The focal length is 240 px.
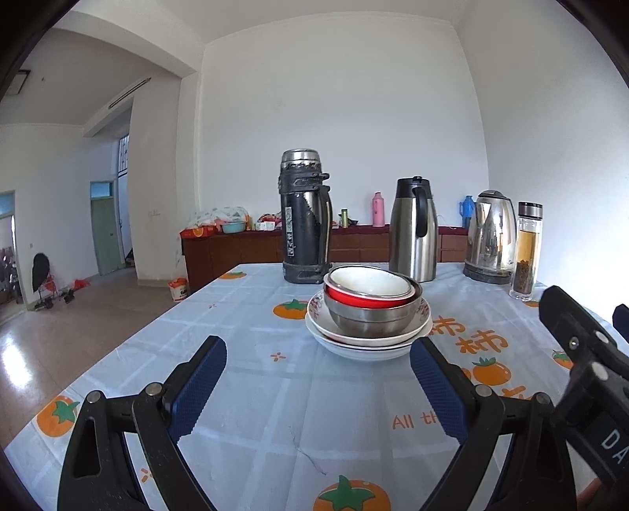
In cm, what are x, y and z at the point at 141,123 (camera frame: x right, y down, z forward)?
(-280.4, -236.0, 254.5)

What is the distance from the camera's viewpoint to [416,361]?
104mm

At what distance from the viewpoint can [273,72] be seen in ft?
7.230

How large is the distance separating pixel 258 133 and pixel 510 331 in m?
2.930

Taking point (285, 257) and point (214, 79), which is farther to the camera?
point (214, 79)

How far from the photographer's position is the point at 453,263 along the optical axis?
71.7cm

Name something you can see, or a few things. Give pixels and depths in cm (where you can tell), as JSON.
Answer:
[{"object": "glass tea bottle", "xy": [527, 251]}, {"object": "electric kettle", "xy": [491, 238], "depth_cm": 51.3}, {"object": "tiled floor", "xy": [59, 326]}, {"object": "white-lined red bowl", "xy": [370, 289]}, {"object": "black thermos", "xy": [305, 220], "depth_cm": 55.3}, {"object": "steel carafe", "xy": [415, 230], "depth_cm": 50.0}]

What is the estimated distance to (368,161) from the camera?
236.0 cm

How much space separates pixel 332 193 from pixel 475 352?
2.437 meters

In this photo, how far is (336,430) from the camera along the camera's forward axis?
0.591 ft

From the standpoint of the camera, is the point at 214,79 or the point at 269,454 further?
the point at 214,79

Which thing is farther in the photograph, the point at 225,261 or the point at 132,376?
the point at 225,261

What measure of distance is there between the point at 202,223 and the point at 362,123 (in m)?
2.080

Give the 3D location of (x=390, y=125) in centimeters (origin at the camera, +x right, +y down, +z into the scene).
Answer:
(79.7, -158.6, 221.3)

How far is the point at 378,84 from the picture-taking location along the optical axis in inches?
82.19

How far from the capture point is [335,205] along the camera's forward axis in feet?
8.331

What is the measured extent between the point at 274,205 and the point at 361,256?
3.814 ft

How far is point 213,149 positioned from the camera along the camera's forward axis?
2.575 m
